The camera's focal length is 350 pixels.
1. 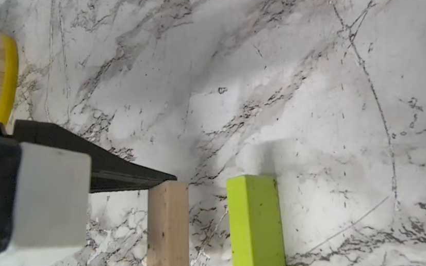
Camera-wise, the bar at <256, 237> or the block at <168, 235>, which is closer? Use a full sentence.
Comparing the bar at <256, 237> and the block at <168, 235>, the smaller distance from the camera belongs to the bar.

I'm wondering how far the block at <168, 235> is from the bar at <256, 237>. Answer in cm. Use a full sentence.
The 3D distance between the bar at <256, 237> and the block at <168, 235> comes to 5.7cm.

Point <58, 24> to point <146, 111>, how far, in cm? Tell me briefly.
From point <58, 24> to point <146, 111> it is 24.0cm.

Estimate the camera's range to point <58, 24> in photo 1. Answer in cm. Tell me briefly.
Point <58, 24> in photo 1 lies at roughly 48.5cm from the camera.

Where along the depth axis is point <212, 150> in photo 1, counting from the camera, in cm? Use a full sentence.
Along the camera's viewing axis, point <212, 150> in photo 1 is 25.1cm out.

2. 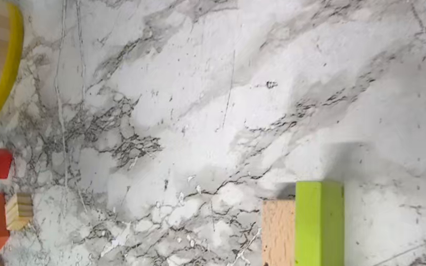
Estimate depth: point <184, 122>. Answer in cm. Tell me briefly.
Point <184, 122> appears at a camera distance of 28.3cm.

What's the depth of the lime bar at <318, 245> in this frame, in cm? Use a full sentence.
Relative to the camera, the lime bar at <318, 245> sits at a depth of 15.7cm.

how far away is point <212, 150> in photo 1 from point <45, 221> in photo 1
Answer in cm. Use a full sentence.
The Euclidean distance from point <45, 221> in photo 1 to point <212, 150> in photo 1 measures 14.9cm.

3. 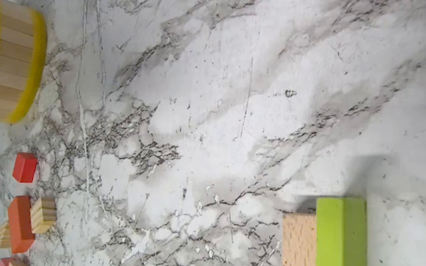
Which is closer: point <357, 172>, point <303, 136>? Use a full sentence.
When point <357, 172> and point <303, 136> are compared by distance to the camera, the closer is point <357, 172>.

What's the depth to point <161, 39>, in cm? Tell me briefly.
Point <161, 39> is at a depth of 33.5cm.

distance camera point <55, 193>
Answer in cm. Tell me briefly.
The camera is separated from point <55, 193> by 44.7cm.

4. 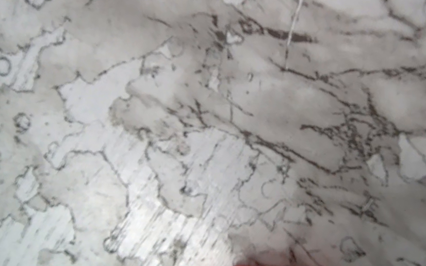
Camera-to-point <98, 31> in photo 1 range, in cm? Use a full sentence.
The z-distance from the camera to point <98, 31> in photo 1 is 40.4cm.

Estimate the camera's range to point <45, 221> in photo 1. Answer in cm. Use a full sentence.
Point <45, 221> in photo 1 has a depth from the camera of 11.0cm.

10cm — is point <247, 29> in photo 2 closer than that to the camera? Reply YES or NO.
NO

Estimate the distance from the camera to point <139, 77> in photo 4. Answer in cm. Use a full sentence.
The camera's distance to point <139, 77> in photo 4 comes out to 10.4cm.

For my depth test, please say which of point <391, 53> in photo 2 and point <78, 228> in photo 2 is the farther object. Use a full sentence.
Of point <391, 53> in photo 2 and point <78, 228> in photo 2, the one sitting further away is point <78, 228> in photo 2.

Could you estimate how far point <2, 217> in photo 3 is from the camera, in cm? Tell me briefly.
The camera is separated from point <2, 217> in photo 3 by 56.2cm.

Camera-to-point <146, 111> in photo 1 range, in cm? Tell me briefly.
The camera is separated from point <146, 111> in photo 1 by 31.7cm.

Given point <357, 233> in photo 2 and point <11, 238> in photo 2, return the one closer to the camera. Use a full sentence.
Between point <11, 238> in photo 2 and point <357, 233> in photo 2, the nearer to the camera turns out to be point <357, 233> in photo 2.

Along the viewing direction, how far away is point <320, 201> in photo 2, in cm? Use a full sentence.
The distance between the lens and point <320, 201> in photo 2 is 16.0cm.

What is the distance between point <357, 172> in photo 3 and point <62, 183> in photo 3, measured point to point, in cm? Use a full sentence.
The estimated distance from point <62, 183> in photo 3 to point <357, 172> in photo 3 is 35.8cm.

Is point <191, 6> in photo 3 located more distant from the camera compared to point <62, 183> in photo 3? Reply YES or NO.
NO

